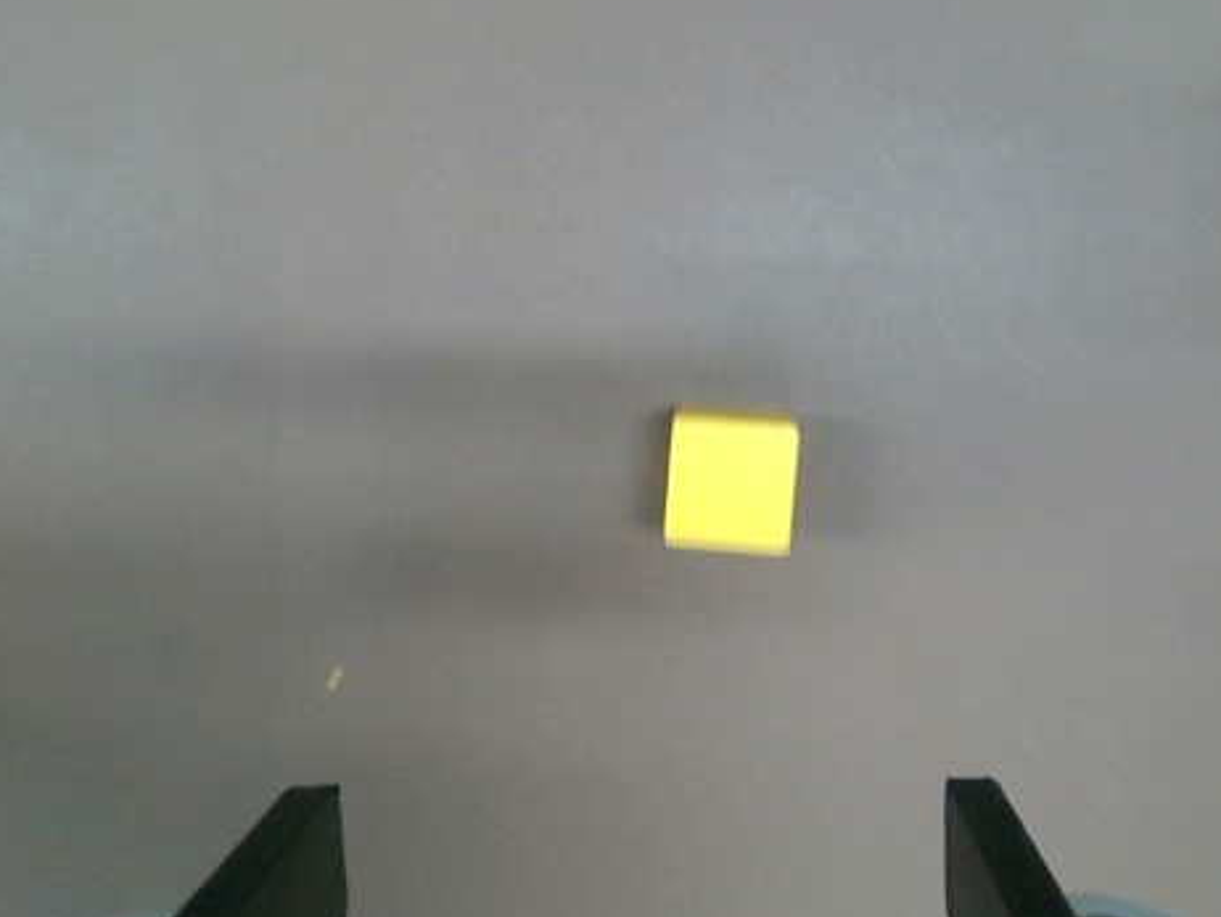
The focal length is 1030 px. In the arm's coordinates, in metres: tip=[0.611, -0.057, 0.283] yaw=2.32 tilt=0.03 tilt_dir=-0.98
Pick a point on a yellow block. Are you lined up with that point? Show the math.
Yellow block: at (733, 487)
Going straight down, the gripper lands at: (696, 510)
Offset right in the image ≈ 0.015 m
Offset up in the image ≈ 0.009 m
Image right, in the arm's axes = (cos(yaw), sin(yaw)) = (cos(2.32), sin(2.32)) = (-0.681, 0.732)
Image up, in the arm's axes = (-sin(yaw), cos(yaw)) = (-0.732, -0.681)
Move = offset right × image right + offset up × image up = 0.015 × (-0.681, 0.732) + 0.009 × (-0.732, -0.681) = (-0.017, 0.005) m
Target = tip + move = (0.611, -0.057) + (-0.017, 0.005) = (0.594, -0.052) m
Length of the move = √((-0.017)² + 0.005²) = 0.018 m
Lined up (within 0.02 m)? 0.018 < 0.02, so yes
